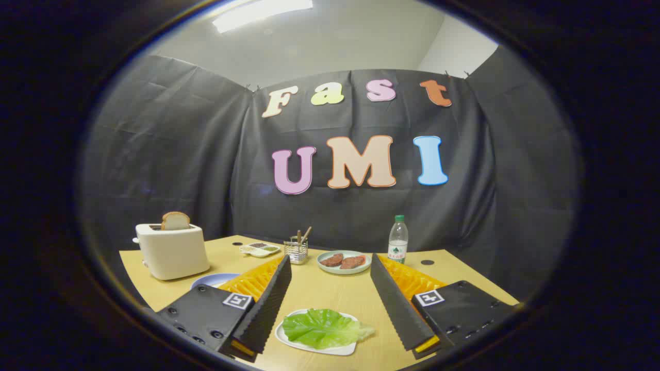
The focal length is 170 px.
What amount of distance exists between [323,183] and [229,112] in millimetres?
1064

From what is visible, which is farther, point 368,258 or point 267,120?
point 267,120

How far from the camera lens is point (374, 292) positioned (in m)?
0.392

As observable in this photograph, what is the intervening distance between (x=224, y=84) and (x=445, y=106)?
1.736 meters

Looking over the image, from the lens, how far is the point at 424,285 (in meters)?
0.083

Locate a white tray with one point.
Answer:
(315, 349)

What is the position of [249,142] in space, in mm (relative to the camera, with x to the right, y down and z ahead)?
(-676, -454, 1173)

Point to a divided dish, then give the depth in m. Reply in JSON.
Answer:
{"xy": [260, 249], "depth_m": 0.710}

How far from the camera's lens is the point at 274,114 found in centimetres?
116.4

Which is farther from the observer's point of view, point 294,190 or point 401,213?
point 294,190

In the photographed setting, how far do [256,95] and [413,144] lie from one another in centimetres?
146.7

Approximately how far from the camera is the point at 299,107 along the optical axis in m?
1.105

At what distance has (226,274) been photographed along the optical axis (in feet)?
1.232

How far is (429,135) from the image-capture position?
2.782ft

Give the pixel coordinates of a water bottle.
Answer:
[397,240]

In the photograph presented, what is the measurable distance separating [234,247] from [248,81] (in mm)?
1775

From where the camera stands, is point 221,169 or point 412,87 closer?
point 412,87

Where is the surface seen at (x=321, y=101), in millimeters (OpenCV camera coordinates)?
(-96, -758, 1060)

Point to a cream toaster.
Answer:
(172,250)

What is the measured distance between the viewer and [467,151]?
0.733 m

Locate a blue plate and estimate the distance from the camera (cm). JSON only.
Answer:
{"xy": [212, 280], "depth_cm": 32.6}

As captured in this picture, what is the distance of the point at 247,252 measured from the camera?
0.652 metres
